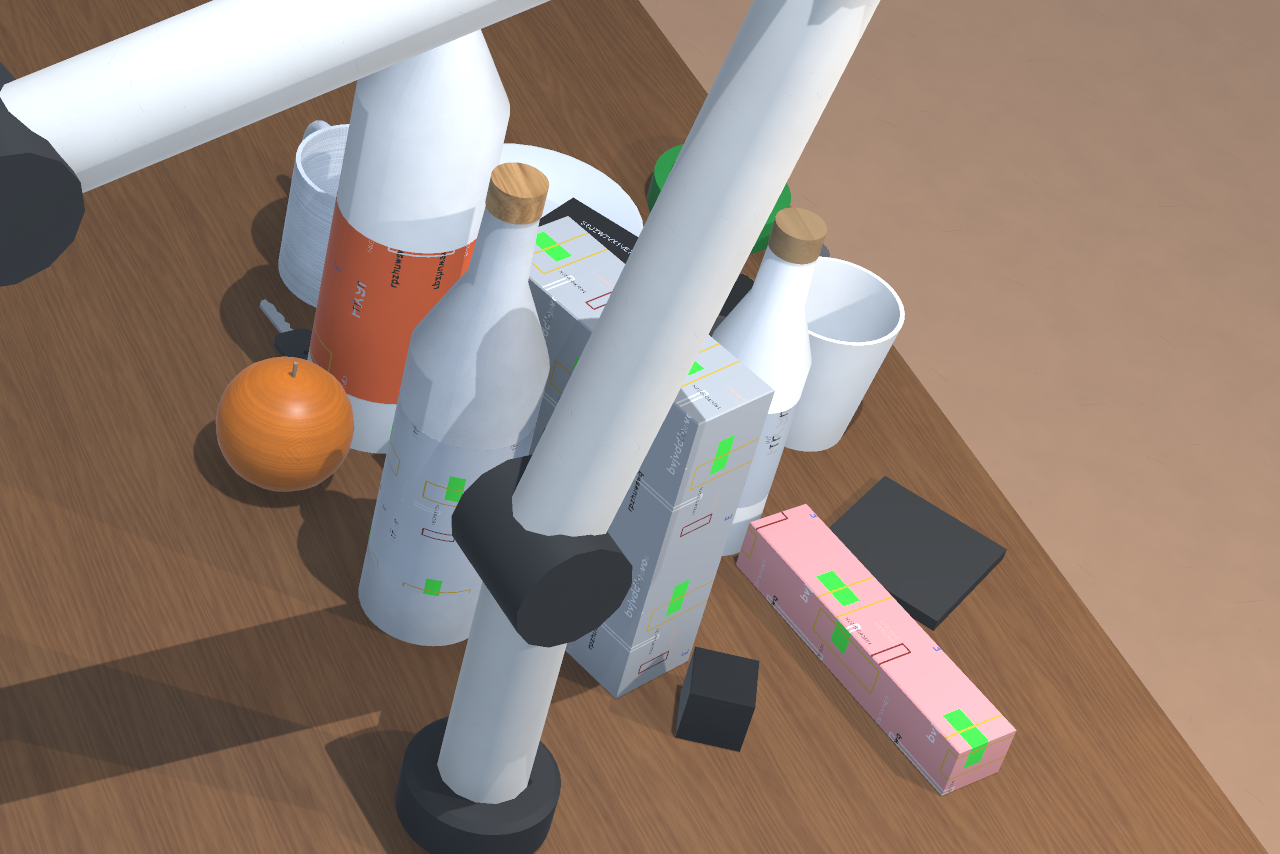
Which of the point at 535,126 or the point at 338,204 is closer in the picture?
the point at 338,204

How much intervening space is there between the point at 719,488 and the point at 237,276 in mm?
434

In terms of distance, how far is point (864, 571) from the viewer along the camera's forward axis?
1.645m

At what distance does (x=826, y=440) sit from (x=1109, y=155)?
182.8 centimetres

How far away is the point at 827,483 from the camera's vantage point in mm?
1757

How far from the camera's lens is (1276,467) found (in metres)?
3.088

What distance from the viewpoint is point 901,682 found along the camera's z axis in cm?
158.0

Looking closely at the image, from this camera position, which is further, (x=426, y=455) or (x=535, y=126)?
(x=535, y=126)

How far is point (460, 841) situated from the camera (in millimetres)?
1441

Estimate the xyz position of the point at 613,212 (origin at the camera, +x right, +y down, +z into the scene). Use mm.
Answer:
(-18, -147, 1903)

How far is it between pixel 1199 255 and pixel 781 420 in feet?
6.118

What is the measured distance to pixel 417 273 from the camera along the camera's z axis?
5.246 ft

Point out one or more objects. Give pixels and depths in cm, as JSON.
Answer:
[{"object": "block", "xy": [717, 699], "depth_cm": 153.8}, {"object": "bottle", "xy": [404, 217], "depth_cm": 157.3}]

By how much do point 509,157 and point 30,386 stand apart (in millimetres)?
409

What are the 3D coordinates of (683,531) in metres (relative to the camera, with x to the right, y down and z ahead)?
(0.024, 0.056, 1.504)

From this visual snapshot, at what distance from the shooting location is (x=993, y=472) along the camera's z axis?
9.756 ft

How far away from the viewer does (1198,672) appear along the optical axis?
2.802 meters

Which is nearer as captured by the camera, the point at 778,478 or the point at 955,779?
the point at 955,779
